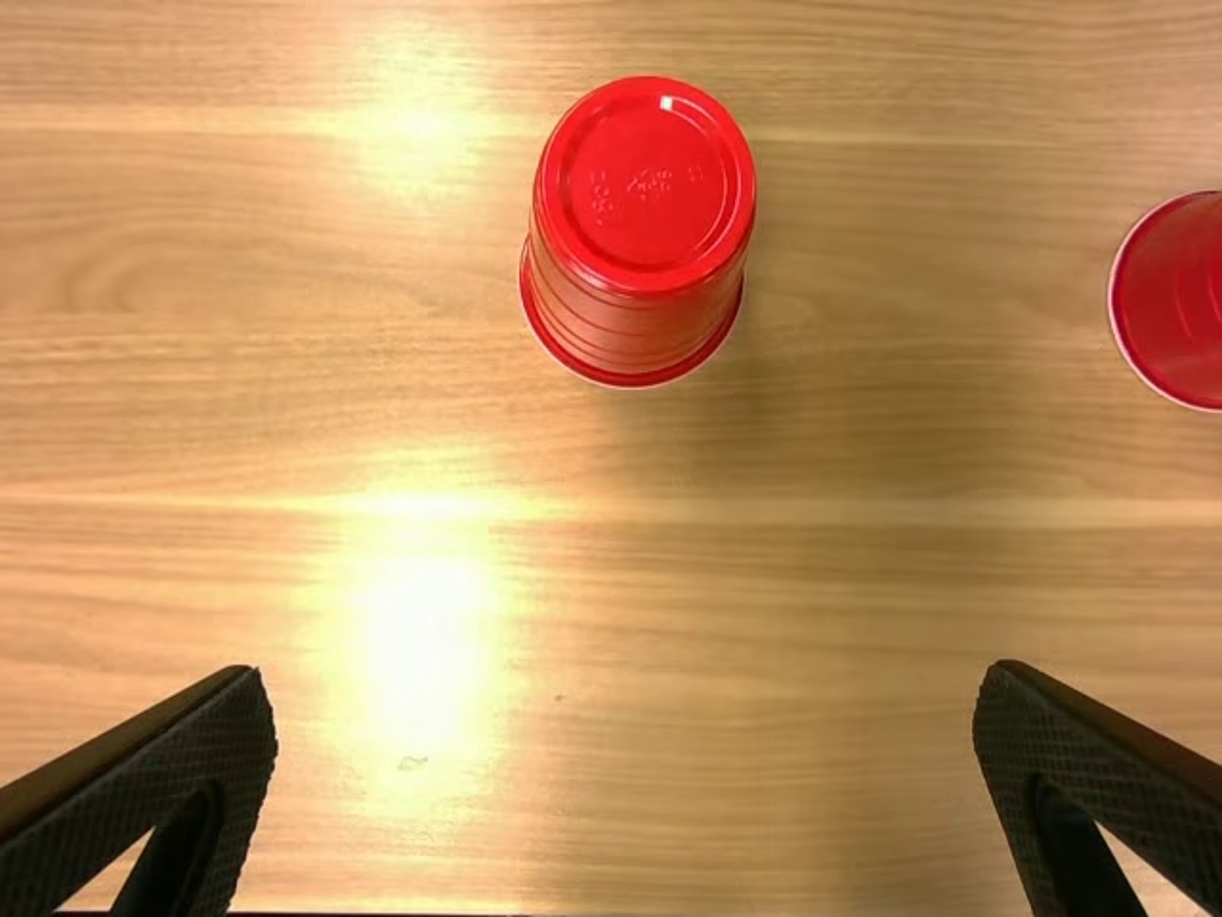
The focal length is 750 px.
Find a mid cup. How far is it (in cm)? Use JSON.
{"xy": [1175, 298], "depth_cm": 29.7}
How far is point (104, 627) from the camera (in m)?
0.32
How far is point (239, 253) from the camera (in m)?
0.32
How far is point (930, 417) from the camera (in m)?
0.33
